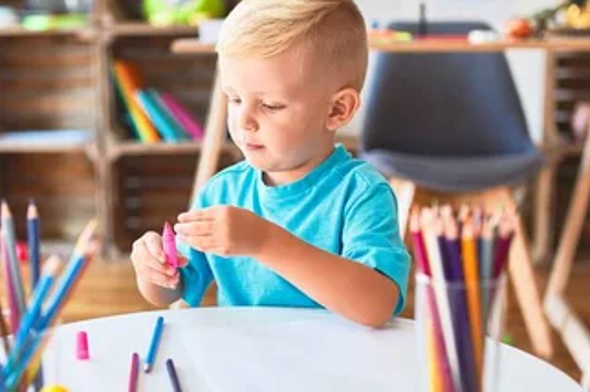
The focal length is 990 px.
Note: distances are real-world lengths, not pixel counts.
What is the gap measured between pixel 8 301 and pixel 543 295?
249 centimetres

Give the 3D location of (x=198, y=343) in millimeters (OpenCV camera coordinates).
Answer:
(-88, 134, 893)

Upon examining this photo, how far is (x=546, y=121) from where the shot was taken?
330 cm

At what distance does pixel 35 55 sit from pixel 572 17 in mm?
1875

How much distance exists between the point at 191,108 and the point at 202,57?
189 millimetres

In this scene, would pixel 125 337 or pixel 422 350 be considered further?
pixel 125 337

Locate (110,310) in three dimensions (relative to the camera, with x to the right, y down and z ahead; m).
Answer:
(-0.52, 0.32, 2.77)

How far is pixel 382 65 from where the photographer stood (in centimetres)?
277

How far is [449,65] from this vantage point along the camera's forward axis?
2.82 meters

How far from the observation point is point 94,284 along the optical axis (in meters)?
3.06

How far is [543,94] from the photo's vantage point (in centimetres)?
335

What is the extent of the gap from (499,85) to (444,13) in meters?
0.77

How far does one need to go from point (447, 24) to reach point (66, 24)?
124cm

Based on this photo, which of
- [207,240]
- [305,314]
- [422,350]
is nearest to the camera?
[422,350]

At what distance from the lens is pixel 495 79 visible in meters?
2.79

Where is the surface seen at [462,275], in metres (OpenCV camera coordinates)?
(0.11, 0.05, 0.64)

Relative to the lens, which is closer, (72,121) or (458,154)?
(458,154)

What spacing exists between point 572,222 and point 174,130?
138 cm

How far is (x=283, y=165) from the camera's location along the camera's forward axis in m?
1.08

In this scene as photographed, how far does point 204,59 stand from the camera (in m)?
3.59

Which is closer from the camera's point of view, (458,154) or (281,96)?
(281,96)

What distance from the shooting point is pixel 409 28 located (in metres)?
2.89

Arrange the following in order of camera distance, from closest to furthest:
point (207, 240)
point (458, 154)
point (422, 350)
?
point (422, 350)
point (207, 240)
point (458, 154)
